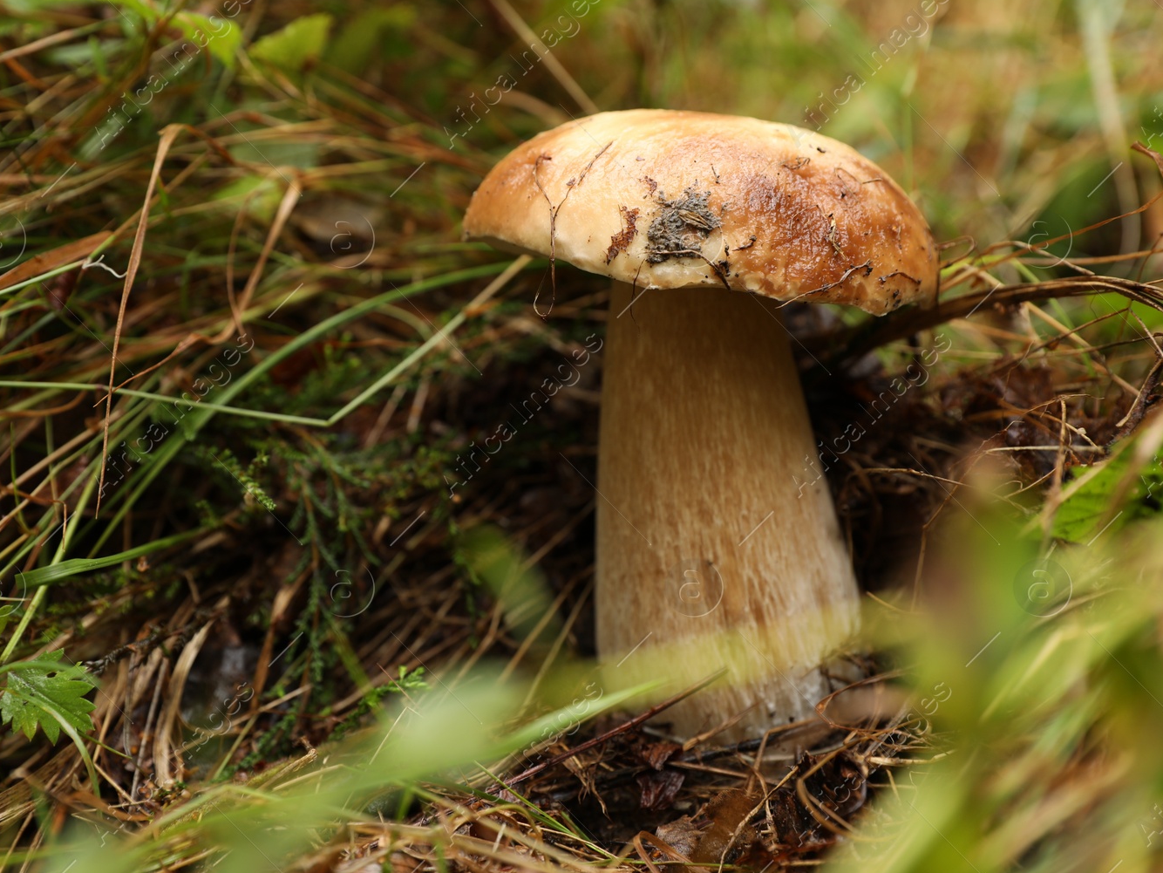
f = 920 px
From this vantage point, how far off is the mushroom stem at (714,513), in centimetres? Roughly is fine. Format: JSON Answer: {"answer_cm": 20}
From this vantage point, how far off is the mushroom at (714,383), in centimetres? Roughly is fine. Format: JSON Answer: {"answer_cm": 20}
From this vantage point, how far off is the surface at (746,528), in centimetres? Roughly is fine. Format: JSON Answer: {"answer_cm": 20}
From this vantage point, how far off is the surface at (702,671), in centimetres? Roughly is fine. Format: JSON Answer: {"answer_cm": 20}
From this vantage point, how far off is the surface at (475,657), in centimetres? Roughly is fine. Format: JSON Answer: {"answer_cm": 22}
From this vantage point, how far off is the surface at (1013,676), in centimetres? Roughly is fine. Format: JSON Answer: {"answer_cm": 14}
